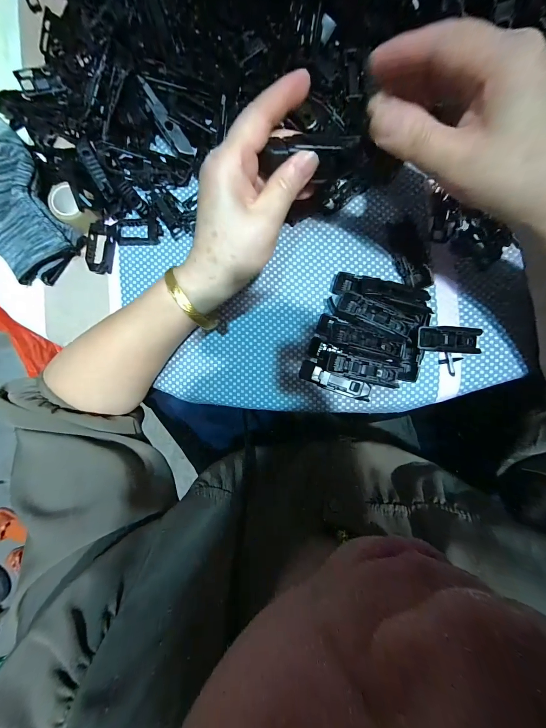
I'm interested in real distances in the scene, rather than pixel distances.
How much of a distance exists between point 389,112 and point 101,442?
0.284 metres

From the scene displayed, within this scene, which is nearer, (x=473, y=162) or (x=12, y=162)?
(x=473, y=162)

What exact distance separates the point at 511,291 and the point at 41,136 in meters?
0.480

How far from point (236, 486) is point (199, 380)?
0.107 meters

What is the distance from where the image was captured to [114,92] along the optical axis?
0.239 meters

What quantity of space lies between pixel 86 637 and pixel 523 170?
0.314 metres

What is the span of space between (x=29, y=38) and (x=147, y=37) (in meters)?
0.180

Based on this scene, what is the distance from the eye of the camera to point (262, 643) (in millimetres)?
204

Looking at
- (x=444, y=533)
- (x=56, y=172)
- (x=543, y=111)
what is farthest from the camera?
(x=56, y=172)

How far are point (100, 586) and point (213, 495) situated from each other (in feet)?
0.298

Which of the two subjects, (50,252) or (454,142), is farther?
(50,252)

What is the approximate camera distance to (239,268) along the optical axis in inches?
7.09

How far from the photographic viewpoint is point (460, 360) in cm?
25.5

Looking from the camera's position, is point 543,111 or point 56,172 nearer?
point 543,111

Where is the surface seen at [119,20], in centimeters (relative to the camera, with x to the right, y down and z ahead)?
(-12.5, -28.1, 22.8)

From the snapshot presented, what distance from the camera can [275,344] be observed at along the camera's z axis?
10.63 inches

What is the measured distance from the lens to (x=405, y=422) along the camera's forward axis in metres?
0.456

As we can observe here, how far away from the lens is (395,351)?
24.6cm

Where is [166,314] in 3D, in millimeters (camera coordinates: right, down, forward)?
(-81, -38, 213)

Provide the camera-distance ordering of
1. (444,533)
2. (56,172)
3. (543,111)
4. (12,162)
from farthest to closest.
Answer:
(56,172) > (12,162) > (444,533) > (543,111)

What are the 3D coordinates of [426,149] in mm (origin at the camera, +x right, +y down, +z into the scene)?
(78, -109, 142)

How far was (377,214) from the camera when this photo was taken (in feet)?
0.858

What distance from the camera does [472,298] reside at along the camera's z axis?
0.252m
